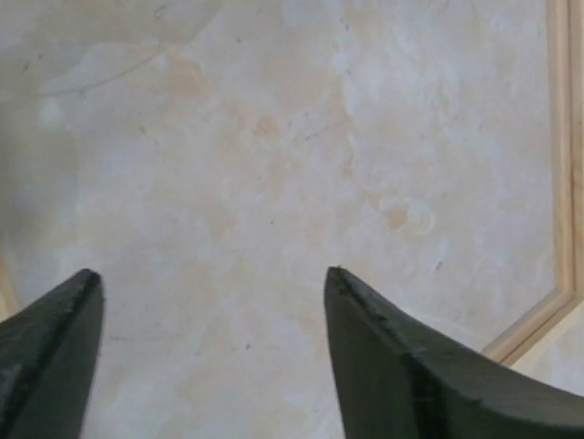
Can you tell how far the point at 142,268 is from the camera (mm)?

239

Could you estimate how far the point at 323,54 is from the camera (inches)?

11.3

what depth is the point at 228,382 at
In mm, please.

281

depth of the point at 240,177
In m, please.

0.266

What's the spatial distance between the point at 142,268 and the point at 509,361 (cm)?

30.9

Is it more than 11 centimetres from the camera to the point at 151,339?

Yes.

